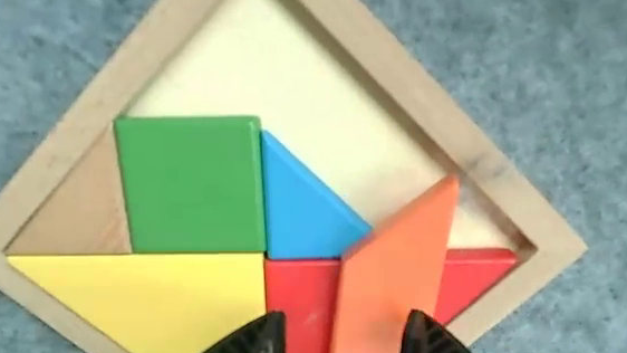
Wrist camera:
- Suppose the green square gets flicked horizontally so it crosses the whole picture before leaving. Does it go right or left?
= right
- Suppose the green square and the tan triangle at <80, 220> trade spots. Would the green square then be the one farther right in the image?
= no
- Suppose two copies of the tan triangle at <80, 220> slid sideways at the same speed in opposite directions. Which way, left or right, is the one that exits the photo last going?
= right
- Looking from the camera, on which side of the red triangle at <472, 270> would you fail to find the yellow triangle at <165, 307>, right or left?
= right
- Sliding the red triangle at <472, 270> straight sideways in the image until it meets the yellow triangle at <165, 307>, which direction would it travel: right or left?
= left
